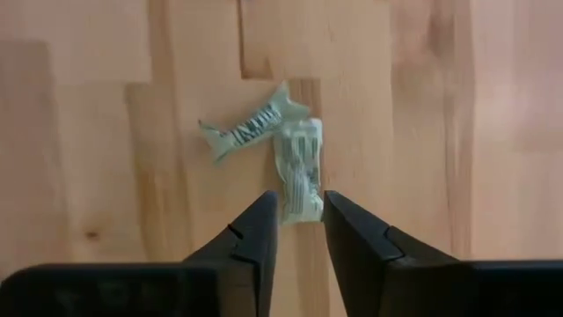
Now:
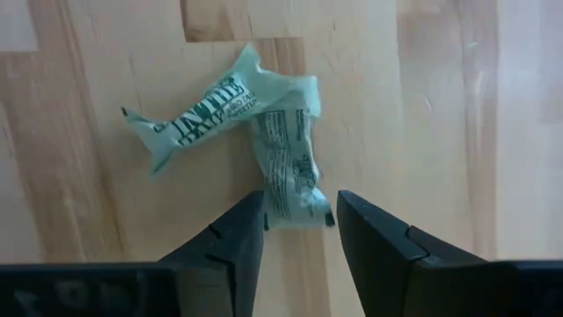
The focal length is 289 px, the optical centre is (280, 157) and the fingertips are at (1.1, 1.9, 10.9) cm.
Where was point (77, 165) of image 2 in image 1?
[166, 155]
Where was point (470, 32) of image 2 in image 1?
[451, 81]
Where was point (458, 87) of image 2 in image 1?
[440, 123]
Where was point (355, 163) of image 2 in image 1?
[354, 173]
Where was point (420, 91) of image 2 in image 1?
[408, 123]
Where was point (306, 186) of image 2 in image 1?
[314, 189]
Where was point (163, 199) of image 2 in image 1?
[217, 182]
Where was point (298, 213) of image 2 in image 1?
[308, 209]
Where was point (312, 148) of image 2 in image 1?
[320, 163]
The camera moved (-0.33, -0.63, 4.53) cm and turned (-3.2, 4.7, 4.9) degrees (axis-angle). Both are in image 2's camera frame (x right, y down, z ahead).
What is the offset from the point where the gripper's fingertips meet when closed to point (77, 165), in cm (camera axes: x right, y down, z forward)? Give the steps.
In image 1: (166, 155)
Lens distortion: small
Without the rotation = (166, 155) rotated by (3.2, -4.7, -4.9) degrees = (137, 150)
Disparity in x = 137 - 77 = 60 px
Pixels from centre = 137 - 280 = -143 px
Depth = (focal length × move right - pixels from centre × move ahead) / disparity = (289 × (-0.33) - (-143) × 4.53) / 60 = (-95.37 - (-647.79)) / 60 = 552.42 / 60 = 9.2 cm
Right of the camera = (x - centre x) × depth / focal length = (77 - 280) × 9.2 / 289 = -6.5 cm
Down from the camera = (y - centre y) × depth / focal length = (165 - 157) × 9.2 / 289 = 0.3 cm
Offset = (right, down, depth) - fingertips = (-6.5, 0.3, 9.2) - (1.1, 1.9, 10.9) = (-7.6, -1.6, -1.7) cm
Between the fingers? no
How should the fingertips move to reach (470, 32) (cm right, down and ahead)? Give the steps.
In image 1: (451, 81)
Lens distortion: small
Without the rotation = (451, 81) rotated by (3.2, -4.7, -4.9) degrees = (416, 54)
Disparity in x = 416 - 470 = -54 px
Pixels from centre = 416 - 280 = 136 px
Depth = (focal length × move right - pixels from centre × move ahead) / disparity = (289 × (-0.33) - 136 × 4.53) / (-54) = (-95.37 - 616.08) / (-54) = -711.45 / (-54) = 13.2 cm
Right of the camera ≈ 8.8 cm
Down from the camera ≈ -5.8 cm
Offset = (right, down, depth) - fingertips = (8.8, -5.8, 13.2) - (1.1, 1.9, 10.9) = (7.7, -7.7, 2.3) cm
Between the fingers? no
